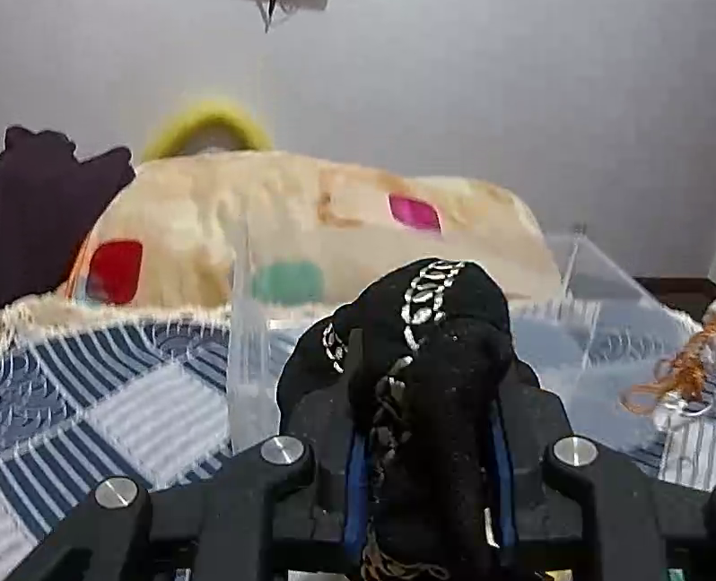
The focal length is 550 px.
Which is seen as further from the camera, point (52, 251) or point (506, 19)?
point (506, 19)

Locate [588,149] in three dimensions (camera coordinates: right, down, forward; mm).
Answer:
(790, -477, 1736)

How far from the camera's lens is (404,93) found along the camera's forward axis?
153.9 centimetres

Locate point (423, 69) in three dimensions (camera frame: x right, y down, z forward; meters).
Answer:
(0.185, -0.643, 1.509)

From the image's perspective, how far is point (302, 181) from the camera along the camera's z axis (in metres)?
0.823

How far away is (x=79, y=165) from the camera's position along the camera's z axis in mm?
778

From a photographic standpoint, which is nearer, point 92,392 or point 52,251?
point 92,392

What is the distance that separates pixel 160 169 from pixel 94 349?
1.792 feet

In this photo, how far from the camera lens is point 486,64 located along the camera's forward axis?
153.1 cm

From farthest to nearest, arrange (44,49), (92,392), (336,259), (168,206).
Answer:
(44,49) > (168,206) > (336,259) > (92,392)

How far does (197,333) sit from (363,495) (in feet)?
1.013

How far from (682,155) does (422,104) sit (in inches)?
43.29

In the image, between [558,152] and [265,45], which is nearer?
[265,45]

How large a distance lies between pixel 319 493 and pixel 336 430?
14mm

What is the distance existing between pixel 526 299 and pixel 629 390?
16.5cm

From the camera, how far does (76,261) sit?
2.120 feet

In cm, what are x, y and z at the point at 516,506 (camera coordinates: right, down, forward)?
(2.1, 3.1, 7.2)

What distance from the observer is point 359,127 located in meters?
1.569

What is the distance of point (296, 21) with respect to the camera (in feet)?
4.531

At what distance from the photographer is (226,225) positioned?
719mm

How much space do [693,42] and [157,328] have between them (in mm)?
2041

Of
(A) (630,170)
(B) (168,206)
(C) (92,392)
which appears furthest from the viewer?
(A) (630,170)

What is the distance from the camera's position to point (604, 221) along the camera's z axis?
1.905 metres
